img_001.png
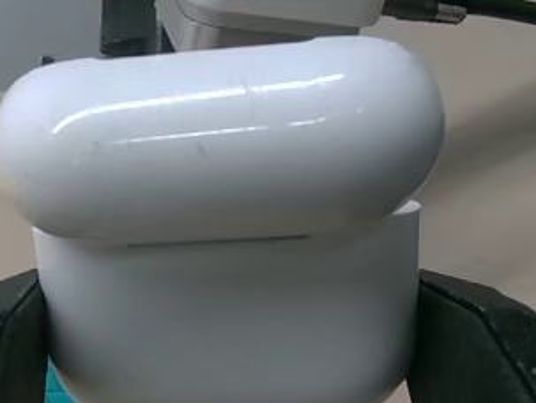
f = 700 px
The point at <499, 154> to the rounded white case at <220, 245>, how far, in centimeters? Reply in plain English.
I'd say 26.5 cm.
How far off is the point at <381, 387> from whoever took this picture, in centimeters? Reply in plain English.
About 9.0 cm.
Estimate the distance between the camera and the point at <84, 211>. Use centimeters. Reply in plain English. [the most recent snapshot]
7.4 cm, roughly.
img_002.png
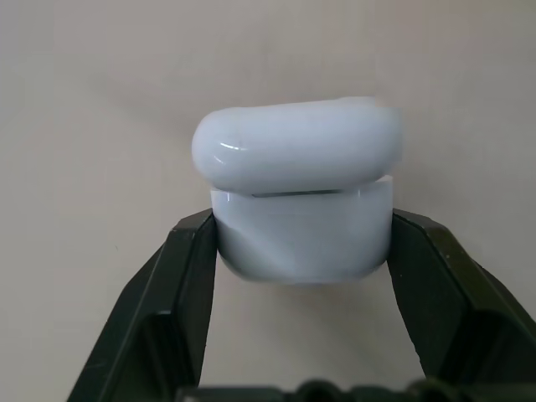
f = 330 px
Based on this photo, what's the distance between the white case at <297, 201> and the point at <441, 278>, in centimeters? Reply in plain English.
Just about 3.5 cm.
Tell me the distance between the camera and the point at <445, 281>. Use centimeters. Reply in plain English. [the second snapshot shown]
Approximately 6.5 cm.
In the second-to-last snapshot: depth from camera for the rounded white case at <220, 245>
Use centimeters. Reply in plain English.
Approximately 8.2 cm.
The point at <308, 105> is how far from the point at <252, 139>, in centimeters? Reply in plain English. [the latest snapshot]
~1.6 cm
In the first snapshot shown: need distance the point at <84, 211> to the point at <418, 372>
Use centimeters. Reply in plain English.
Around 4.9 cm, point to point.
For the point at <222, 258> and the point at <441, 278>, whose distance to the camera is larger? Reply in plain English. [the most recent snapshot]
Probably the point at <222, 258>.
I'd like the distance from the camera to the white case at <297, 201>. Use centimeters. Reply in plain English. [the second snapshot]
7.9 cm from the camera.
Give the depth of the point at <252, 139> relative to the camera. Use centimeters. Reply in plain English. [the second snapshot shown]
I'd say 7.2 cm.
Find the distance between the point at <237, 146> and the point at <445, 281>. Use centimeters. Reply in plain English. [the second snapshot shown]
Just about 5.1 cm.
